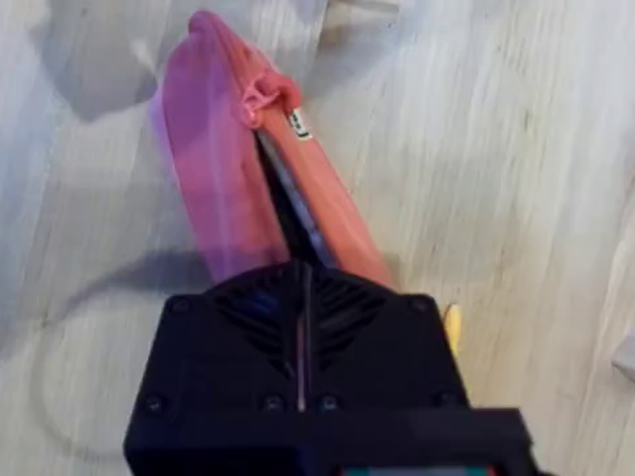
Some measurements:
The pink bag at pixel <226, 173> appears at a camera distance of 21.7 centimeters.
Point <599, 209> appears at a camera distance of 33.6 centimeters.
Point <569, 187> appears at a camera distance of 33.2 centimeters.
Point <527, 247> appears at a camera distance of 32.7 centimeters.
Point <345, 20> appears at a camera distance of 30.4 centimeters.
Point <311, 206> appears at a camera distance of 21.5 centimeters.
